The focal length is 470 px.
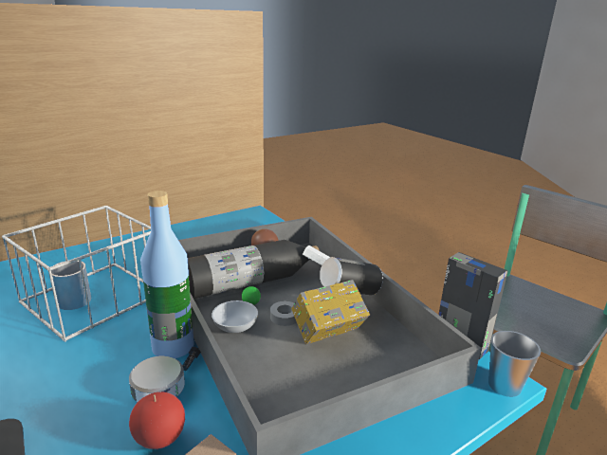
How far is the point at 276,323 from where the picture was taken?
945 millimetres

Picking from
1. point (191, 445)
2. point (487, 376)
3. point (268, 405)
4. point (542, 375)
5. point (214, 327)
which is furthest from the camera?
point (542, 375)

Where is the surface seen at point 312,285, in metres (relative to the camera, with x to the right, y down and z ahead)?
(0.021, 0.134, 1.084)

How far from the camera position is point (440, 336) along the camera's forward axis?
85.9 centimetres

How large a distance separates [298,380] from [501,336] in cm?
35.5

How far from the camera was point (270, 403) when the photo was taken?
75.5 cm

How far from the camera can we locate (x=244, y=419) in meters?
0.66

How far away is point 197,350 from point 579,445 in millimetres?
1629

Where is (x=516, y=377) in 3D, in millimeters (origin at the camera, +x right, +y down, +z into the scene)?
(344, 243, 763)

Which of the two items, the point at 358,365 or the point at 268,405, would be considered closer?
the point at 268,405

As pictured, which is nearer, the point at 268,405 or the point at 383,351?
the point at 268,405

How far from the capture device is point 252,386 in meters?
0.79

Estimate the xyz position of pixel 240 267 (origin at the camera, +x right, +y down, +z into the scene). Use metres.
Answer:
(-0.135, 0.086, 1.015)

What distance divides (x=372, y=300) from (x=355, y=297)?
0.14 metres

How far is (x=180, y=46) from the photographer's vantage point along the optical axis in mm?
1208

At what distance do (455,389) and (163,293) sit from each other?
0.52 metres

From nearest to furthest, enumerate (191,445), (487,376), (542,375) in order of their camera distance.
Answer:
(191,445) < (487,376) < (542,375)

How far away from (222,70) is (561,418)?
71.38 inches

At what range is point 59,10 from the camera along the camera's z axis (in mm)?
1033

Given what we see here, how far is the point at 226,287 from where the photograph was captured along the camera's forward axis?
3.327 ft

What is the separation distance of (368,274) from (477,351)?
0.851 ft

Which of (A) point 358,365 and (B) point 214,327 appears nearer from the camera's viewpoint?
(A) point 358,365

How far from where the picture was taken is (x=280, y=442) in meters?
0.64
